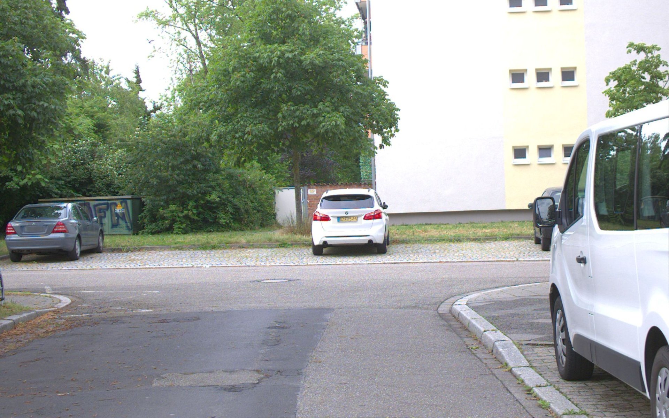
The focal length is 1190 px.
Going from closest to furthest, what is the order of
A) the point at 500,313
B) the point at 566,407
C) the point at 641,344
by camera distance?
the point at 641,344
the point at 566,407
the point at 500,313

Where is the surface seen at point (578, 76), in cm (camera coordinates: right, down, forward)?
(899, -464, 4358)

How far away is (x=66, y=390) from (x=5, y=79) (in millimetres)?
20904

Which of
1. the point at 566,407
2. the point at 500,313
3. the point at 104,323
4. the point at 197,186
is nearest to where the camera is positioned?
the point at 566,407

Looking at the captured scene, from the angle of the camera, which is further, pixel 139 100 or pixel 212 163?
pixel 139 100

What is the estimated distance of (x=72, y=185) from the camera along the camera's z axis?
143 ft

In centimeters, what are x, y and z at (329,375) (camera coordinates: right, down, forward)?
(-3, 144, 1010)

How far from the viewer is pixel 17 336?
14225mm

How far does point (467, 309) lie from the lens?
48.3ft

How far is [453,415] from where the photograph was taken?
839 cm

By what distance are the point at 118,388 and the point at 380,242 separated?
1854 centimetres

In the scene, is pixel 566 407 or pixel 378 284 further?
pixel 378 284

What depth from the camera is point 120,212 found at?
4229 centimetres

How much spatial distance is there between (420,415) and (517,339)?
3.49m

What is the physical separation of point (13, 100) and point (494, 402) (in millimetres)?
22591

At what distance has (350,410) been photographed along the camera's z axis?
27.9 ft

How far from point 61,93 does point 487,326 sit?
20.7 meters

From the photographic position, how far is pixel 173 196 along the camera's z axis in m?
40.9

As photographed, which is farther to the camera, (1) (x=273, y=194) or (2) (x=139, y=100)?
(2) (x=139, y=100)

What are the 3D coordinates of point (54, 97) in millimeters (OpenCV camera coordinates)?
(-7006, -2700, 30077)

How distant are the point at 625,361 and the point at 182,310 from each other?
9838 mm

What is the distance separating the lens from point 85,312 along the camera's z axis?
1662cm

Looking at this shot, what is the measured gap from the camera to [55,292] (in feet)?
66.2
